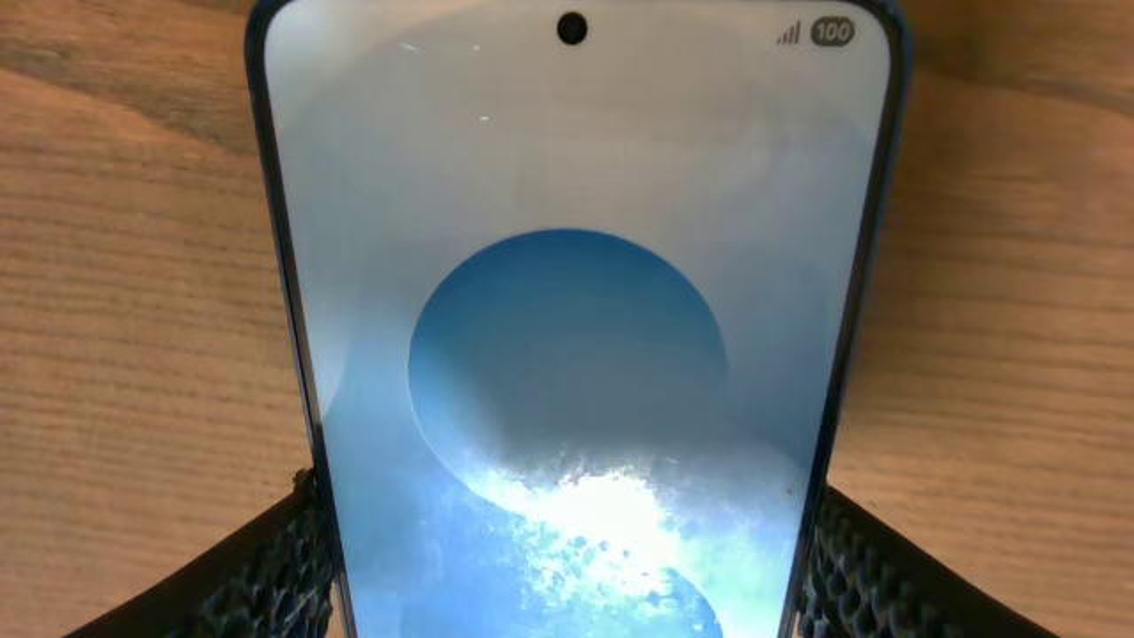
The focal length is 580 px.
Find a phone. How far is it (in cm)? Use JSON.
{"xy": [580, 174], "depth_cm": 7.3}
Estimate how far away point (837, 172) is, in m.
0.073
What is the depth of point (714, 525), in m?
0.090
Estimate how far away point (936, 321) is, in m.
0.093
